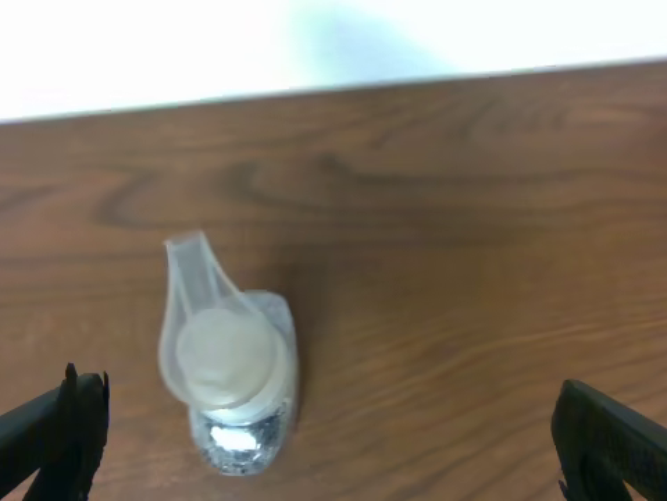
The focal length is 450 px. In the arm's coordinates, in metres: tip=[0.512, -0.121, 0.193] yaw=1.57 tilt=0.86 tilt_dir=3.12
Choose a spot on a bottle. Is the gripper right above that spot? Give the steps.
Bottle: pixel (227, 352)
Spot straight below the gripper: (321, 440)
Offset right in the picture ≈ -0.031 m
Offset up in the picture ≈ 0.021 m
Picture right, in the arm's axes = (cos(yaw), sin(yaw)) = (cos(1.57), sin(1.57)) = (0.001, 1.000)
Picture up, in the arm's axes = (-sin(yaw), cos(yaw)) = (-1.000, 0.001)
Move = offset right × picture right + offset up × picture up = -0.031 × (0.001, 1.000) + 0.021 × (-1.000, 0.001) = (-0.021, -0.031) m
New position = tip + move = (0.512, -0.121) + (-0.021, -0.031) = (0.491, -0.152) m
Length of the move = √((-0.021)² + (-0.031)²) = 0.037 m
Lined up (within 0.02 m)? 0.037 ≥ 0.02, so no
